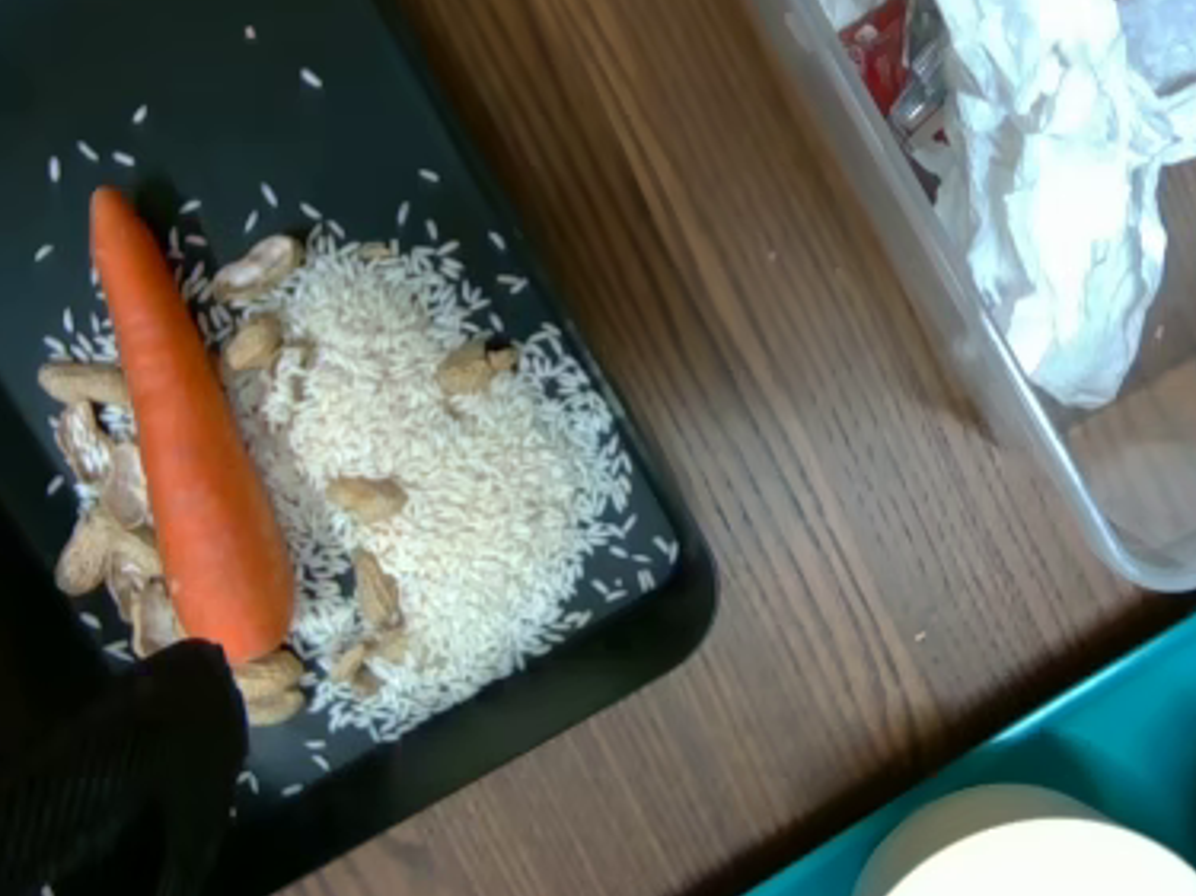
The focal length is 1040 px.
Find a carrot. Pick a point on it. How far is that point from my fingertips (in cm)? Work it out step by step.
Where the fingertips would meet: pixel (727, 701), depth ≈ 9.5 cm
Carrot: pixel (228, 565), depth ≈ 27.9 cm
Forward = object depth - fingertip depth = 27.9 - 9.5 = 18.4 cm
Right of the fingertips ≈ -13.7 cm
Down from the fingertips ≈ 2.9 cm
Distance = √(forward² + right² + down²) = √(18.4² + (-13.7)² + 2.9²) = 23.1 cm
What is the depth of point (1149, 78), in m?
0.304
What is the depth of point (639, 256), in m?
0.310
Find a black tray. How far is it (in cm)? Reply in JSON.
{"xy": [7, 7], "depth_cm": 28.9}
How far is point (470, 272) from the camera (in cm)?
30.3
